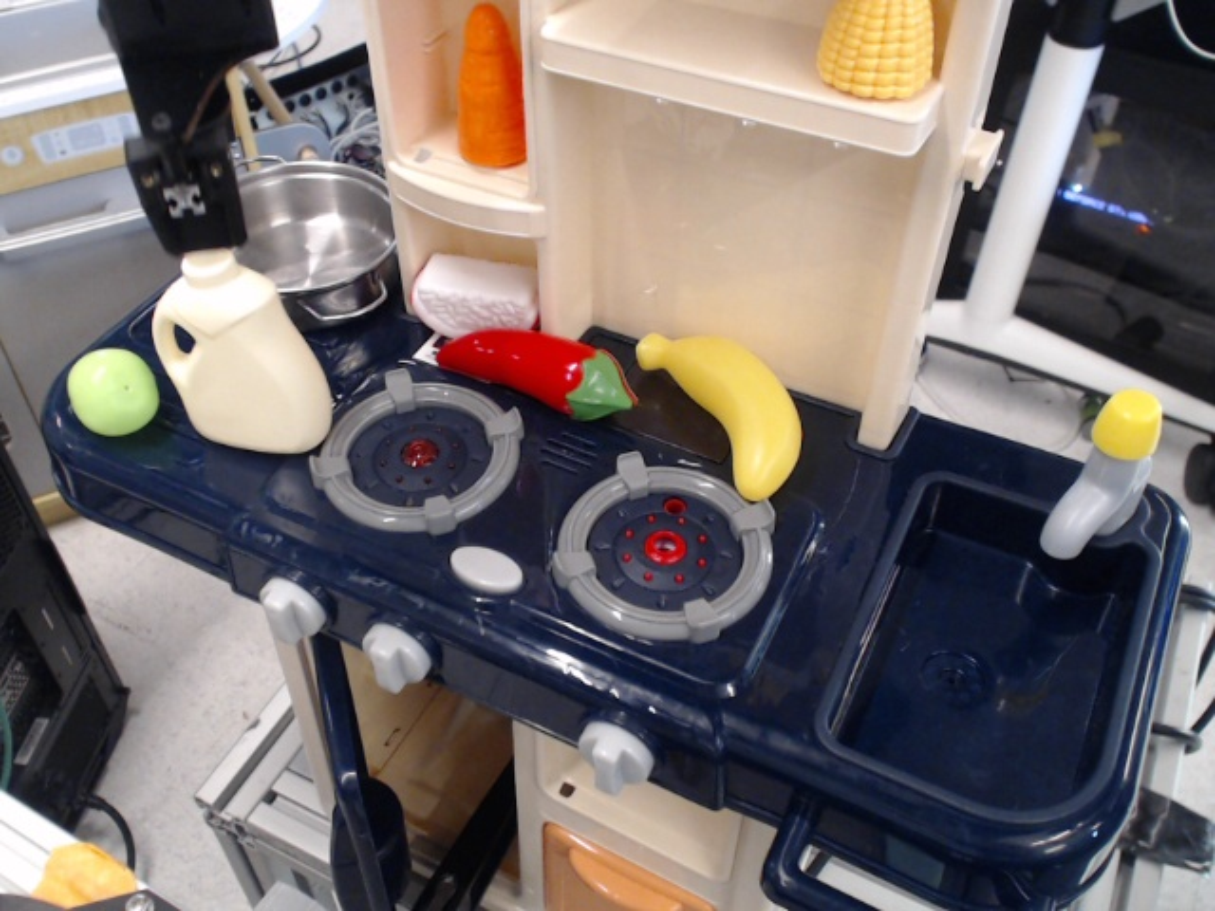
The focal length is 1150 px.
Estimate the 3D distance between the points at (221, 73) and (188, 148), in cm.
2.5
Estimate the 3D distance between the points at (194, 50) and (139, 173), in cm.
4.1
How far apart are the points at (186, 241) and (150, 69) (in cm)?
5.9
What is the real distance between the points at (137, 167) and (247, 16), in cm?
5.6
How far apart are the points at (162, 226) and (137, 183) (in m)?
0.020
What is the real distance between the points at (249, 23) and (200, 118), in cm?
7.9
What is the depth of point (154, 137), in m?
0.326
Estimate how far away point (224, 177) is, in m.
0.355
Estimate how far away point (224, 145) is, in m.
0.351
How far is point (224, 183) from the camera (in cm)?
35.7
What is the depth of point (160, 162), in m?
0.345
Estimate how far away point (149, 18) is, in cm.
33.5
